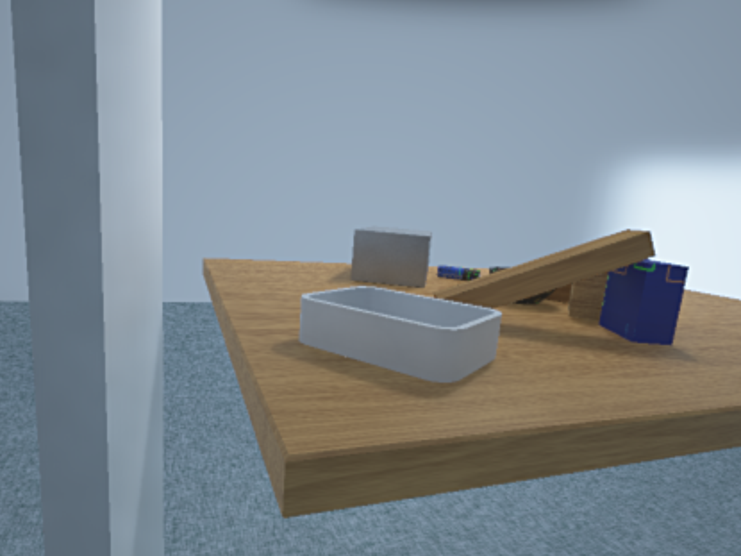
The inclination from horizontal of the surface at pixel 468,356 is 90 degrees.
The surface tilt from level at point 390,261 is 90 degrees.
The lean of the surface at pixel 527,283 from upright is 1 degree.
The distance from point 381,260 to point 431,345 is 39.6 centimetres.
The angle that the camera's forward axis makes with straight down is 82 degrees.
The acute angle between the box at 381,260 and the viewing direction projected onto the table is 7 degrees.
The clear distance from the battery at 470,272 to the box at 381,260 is 1.6 centimetres.
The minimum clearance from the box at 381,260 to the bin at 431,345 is 25.4 centimetres.
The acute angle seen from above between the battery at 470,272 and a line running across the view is 20 degrees.
